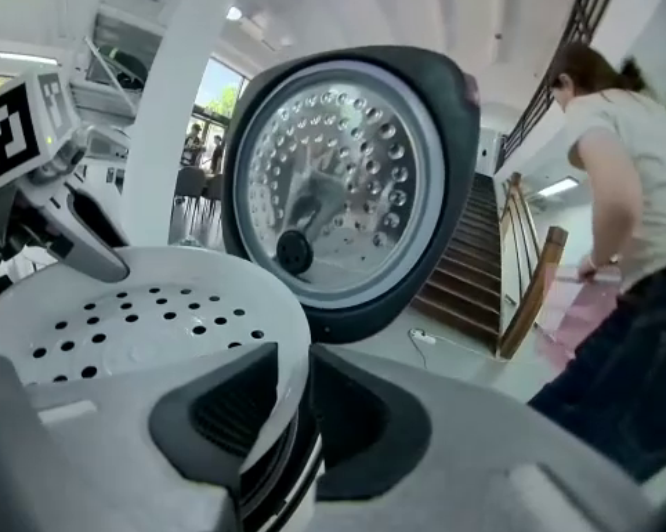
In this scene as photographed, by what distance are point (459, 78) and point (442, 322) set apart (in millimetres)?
2366

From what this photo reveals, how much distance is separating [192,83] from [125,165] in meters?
0.697

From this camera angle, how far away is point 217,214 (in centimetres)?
324.7

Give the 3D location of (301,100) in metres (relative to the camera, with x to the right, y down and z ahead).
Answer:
(-0.025, -0.159, 0.163)

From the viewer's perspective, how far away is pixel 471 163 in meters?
0.109

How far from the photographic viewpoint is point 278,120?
7.21 inches

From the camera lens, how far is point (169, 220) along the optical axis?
0.910m

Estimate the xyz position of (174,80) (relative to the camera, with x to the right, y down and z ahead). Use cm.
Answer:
(-74.3, -90.4, 59.7)

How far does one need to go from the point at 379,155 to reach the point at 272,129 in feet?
0.408

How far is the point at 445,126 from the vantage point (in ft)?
0.365

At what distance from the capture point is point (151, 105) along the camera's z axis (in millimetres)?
582

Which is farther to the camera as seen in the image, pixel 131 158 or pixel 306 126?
pixel 131 158

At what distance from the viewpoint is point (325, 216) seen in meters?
0.187

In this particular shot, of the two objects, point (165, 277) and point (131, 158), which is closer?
point (165, 277)

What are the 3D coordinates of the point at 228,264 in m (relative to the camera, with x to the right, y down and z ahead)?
(-0.096, 0.000, 0.177)

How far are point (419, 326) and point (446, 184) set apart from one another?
6.640ft

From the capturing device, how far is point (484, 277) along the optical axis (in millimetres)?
2452

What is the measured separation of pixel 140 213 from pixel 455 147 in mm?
1259

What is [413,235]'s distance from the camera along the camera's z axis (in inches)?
5.72

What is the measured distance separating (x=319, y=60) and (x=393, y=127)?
0.098 meters

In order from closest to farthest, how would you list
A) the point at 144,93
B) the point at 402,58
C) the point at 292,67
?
the point at 402,58
the point at 292,67
the point at 144,93

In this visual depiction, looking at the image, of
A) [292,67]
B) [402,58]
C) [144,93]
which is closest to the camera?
[402,58]
